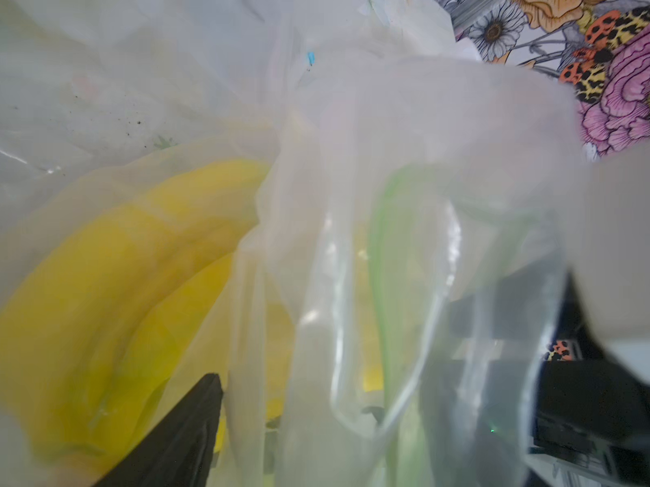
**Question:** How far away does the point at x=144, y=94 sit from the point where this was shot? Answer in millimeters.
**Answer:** 201 mm.

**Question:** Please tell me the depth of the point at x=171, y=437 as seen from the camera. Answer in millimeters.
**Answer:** 69 mm.

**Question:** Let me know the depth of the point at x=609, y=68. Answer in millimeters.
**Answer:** 527 mm.

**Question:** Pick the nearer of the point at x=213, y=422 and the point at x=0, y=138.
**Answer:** The point at x=213, y=422.

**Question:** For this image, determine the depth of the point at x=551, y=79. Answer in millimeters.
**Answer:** 591 mm.

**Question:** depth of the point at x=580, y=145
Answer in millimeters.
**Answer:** 570 mm.

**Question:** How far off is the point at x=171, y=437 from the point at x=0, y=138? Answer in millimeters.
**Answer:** 194 mm.

